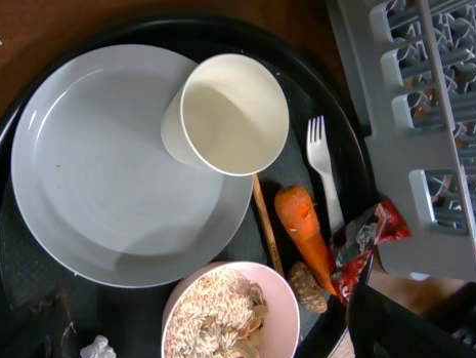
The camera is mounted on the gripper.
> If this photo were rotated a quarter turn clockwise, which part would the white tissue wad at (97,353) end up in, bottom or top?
top
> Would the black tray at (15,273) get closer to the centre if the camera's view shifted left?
yes
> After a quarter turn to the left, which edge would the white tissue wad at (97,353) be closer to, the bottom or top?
bottom
